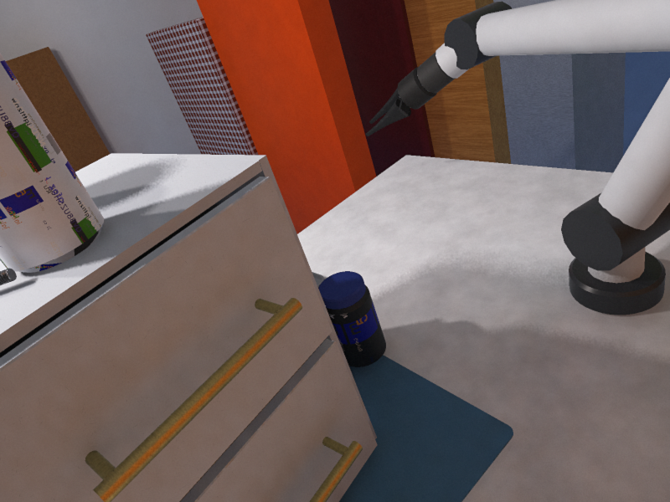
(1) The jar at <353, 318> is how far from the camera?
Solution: 56.6 cm.
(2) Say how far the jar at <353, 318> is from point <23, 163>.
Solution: 38.2 cm.
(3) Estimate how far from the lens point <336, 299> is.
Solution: 55.6 cm.
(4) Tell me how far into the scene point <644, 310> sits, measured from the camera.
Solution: 55.7 cm.
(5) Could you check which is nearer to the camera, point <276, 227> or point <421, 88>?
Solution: Point <276, 227>.
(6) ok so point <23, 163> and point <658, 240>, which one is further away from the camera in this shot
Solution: Point <658, 240>.
